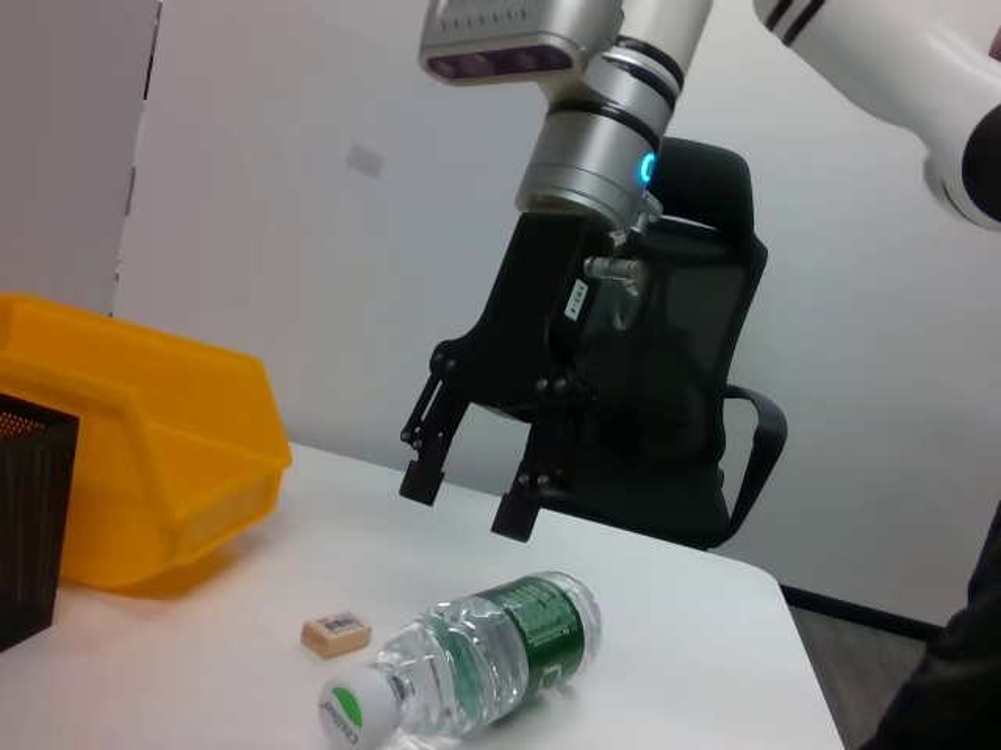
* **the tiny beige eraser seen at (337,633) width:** 0.02 metres
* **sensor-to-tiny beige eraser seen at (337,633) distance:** 0.50 metres
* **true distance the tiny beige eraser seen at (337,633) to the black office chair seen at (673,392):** 1.79 metres
